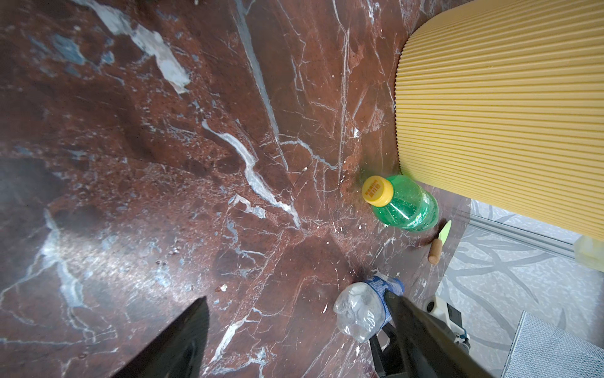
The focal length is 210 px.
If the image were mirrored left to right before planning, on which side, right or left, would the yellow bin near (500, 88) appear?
left

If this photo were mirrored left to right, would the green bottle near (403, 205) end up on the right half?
no

